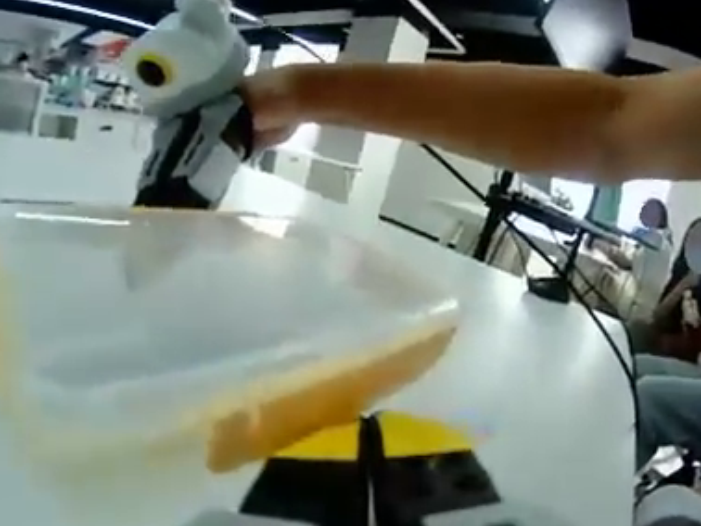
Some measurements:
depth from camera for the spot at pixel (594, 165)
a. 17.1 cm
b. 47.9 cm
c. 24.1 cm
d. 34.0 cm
c.

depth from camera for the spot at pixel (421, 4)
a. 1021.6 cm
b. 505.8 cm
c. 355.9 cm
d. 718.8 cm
c.

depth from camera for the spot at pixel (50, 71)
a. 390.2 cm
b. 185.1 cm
a.

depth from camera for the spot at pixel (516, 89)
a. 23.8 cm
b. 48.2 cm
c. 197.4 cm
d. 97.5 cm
a.

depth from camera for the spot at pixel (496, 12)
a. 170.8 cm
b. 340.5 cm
b.

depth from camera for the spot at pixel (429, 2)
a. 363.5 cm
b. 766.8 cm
a.

